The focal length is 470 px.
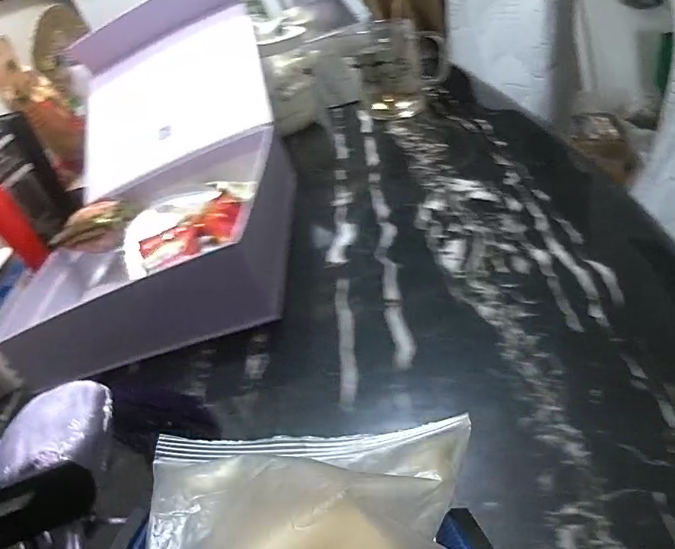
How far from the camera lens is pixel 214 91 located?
17.94 inches

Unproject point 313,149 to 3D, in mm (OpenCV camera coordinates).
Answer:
(-25, -139, 505)

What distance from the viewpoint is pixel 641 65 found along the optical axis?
1645 millimetres

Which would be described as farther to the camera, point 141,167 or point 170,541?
point 141,167

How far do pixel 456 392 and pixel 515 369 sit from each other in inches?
1.17

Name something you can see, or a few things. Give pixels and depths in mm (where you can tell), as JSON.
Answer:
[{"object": "clear zip bag", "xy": [312, 546]}, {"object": "pouch", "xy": [53, 432], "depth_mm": 130}]

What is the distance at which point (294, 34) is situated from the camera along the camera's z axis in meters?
0.505

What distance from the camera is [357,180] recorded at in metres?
0.405

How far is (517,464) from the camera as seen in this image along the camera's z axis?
161mm

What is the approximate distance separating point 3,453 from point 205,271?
0.498ft

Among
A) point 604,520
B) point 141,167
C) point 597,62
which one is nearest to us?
point 604,520

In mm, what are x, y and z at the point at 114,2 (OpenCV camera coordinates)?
(-520, -724, 945)

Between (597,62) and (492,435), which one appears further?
(597,62)

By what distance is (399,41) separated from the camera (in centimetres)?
45.8

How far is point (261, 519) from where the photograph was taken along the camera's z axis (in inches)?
3.45

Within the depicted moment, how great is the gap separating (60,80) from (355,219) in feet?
2.229

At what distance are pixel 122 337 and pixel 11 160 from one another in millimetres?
364

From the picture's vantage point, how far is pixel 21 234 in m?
0.420
